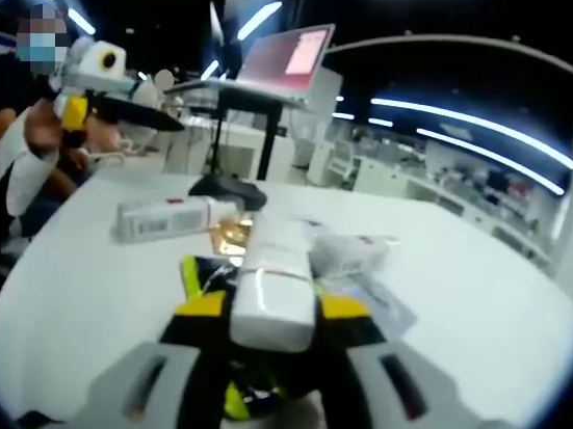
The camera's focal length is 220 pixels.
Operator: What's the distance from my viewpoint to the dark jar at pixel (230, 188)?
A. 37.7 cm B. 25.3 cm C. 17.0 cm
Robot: B.
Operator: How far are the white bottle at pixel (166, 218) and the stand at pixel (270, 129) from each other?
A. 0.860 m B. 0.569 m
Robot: B.
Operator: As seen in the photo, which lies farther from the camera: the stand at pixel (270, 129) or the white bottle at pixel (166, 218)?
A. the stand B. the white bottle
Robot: A.
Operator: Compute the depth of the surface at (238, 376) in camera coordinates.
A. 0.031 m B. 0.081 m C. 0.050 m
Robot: B.
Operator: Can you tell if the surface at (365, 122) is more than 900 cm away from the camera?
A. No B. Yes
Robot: A.
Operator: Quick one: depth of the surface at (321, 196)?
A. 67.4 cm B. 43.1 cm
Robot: B.
